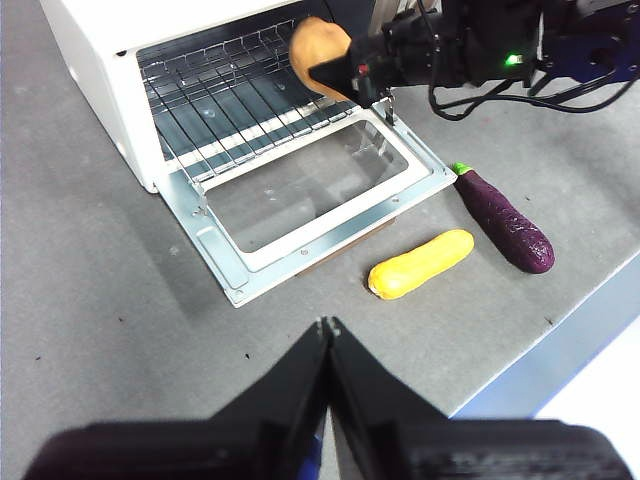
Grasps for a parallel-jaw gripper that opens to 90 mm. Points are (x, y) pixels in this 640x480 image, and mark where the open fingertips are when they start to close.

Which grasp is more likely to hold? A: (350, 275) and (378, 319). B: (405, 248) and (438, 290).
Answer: B

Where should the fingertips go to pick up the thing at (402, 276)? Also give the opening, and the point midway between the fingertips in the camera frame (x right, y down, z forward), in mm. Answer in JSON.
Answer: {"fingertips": [[406, 249], [435, 290]], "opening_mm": 54, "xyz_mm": [100, 31, 488]}

